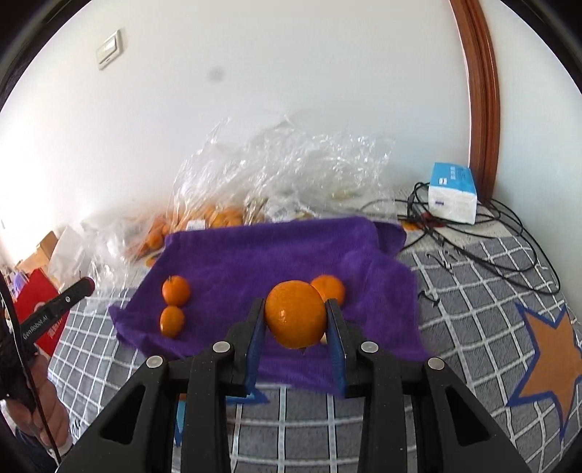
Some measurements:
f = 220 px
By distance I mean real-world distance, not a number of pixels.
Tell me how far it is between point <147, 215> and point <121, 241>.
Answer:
10.6cm
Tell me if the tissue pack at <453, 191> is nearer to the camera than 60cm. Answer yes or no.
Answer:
Yes
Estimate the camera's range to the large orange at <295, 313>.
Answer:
10.1cm
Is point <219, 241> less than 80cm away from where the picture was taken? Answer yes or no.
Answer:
Yes
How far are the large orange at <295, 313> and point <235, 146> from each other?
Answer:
38.9cm
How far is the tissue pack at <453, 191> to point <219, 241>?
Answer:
38.6cm
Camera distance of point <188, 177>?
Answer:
39.5cm
